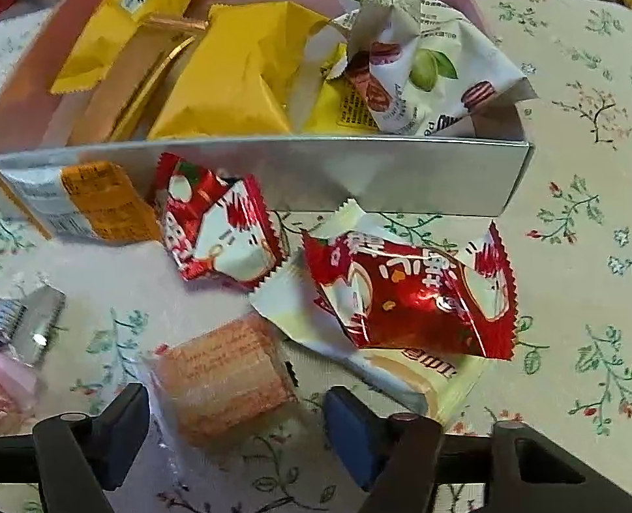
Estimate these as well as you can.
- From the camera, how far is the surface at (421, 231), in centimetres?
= 20.0
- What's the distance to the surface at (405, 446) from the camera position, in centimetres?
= 8.4
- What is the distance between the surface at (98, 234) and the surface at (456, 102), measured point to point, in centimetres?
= 15.7
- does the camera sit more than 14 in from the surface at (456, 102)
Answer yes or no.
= no
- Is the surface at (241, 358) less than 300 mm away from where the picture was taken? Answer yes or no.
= yes
